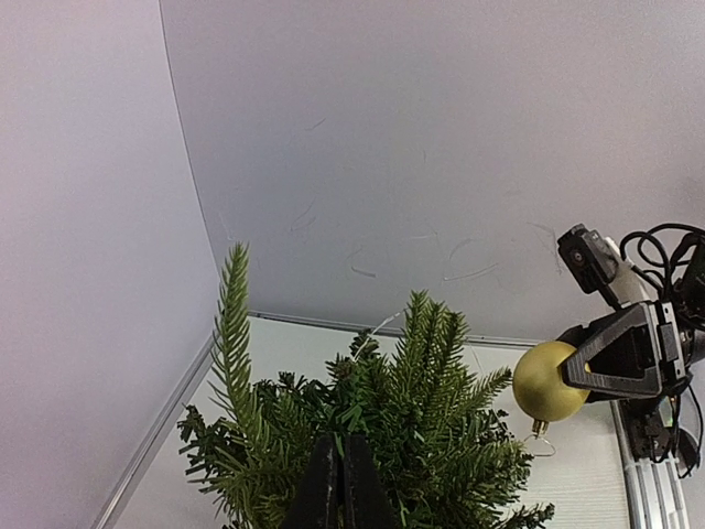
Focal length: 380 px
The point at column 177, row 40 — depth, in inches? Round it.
Close to 19 inches.
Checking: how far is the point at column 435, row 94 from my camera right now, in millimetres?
Somewhere near 471 millimetres.
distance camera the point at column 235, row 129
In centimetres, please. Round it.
57 centimetres, roughly.
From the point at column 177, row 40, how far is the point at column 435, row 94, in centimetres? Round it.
It's about 41 centimetres.
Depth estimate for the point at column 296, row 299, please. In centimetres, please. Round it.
Roughly 73 centimetres.
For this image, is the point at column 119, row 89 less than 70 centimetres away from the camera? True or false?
True
